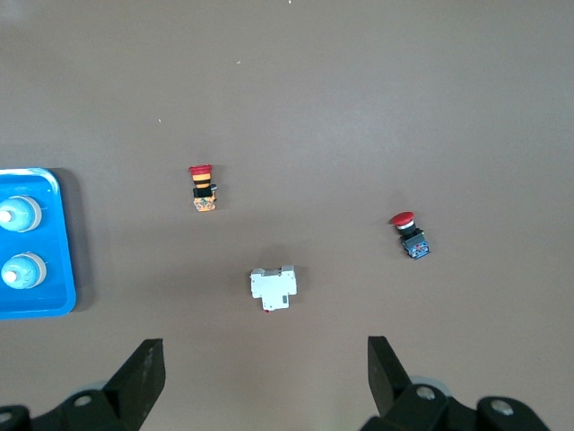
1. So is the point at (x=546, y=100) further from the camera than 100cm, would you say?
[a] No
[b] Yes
a
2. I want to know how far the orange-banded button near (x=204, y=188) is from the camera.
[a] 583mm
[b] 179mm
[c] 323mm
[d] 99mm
a
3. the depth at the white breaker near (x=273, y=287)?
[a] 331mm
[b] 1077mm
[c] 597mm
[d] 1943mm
c
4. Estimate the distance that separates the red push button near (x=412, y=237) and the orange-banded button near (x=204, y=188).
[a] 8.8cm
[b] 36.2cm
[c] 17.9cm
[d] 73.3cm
b
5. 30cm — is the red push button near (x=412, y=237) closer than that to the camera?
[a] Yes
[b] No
b
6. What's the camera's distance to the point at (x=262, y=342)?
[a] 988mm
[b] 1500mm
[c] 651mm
c
